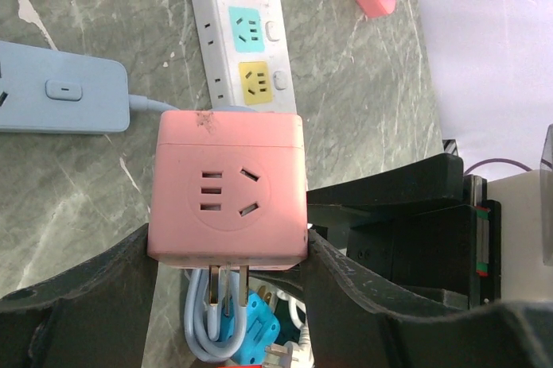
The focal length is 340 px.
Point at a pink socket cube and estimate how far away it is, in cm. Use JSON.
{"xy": [227, 220], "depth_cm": 11.9}
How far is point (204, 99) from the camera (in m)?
0.287
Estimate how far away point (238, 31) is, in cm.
27.0
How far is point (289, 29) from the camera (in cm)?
35.8
